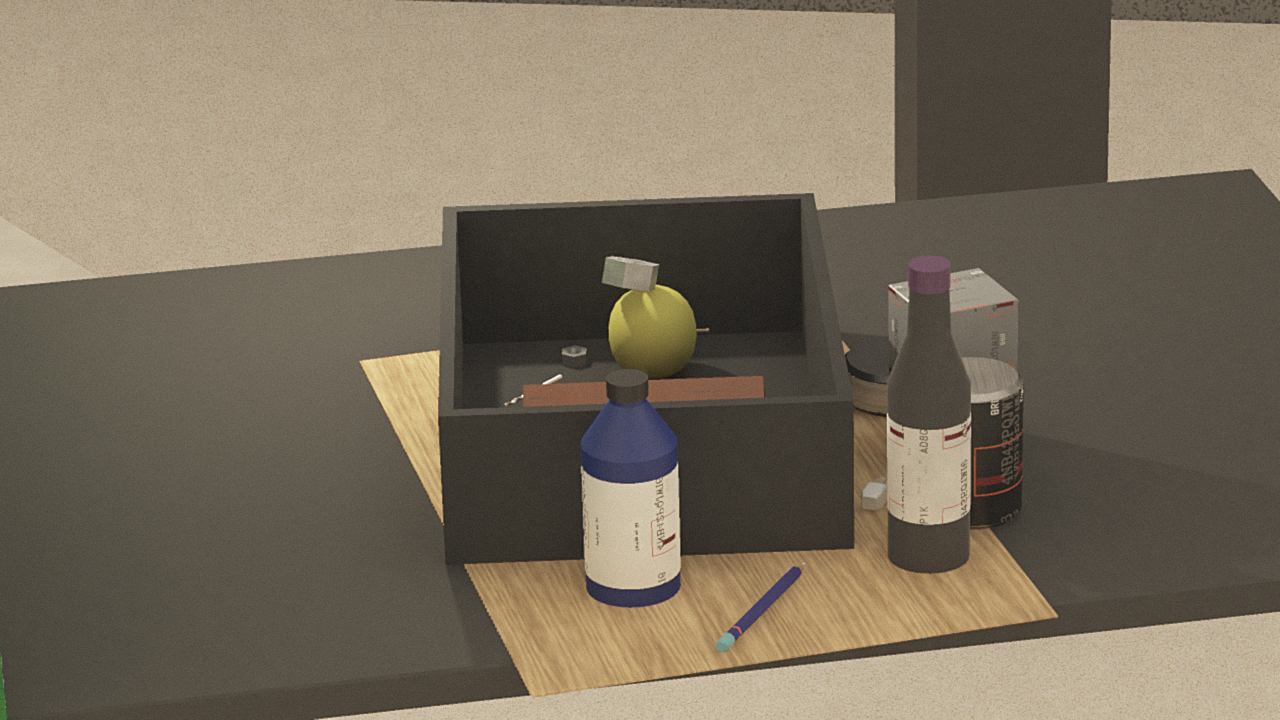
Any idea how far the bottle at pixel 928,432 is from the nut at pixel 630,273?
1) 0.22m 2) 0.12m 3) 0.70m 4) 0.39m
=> 4)
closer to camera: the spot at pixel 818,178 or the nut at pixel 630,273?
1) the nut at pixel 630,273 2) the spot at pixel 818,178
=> 1)
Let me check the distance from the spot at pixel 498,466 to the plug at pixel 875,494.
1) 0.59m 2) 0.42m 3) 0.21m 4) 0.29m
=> 4)
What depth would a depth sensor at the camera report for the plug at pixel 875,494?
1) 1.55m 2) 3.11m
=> 2)
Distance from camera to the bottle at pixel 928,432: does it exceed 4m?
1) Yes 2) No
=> 2)
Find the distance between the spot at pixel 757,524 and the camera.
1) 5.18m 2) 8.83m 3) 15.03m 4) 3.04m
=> 4)
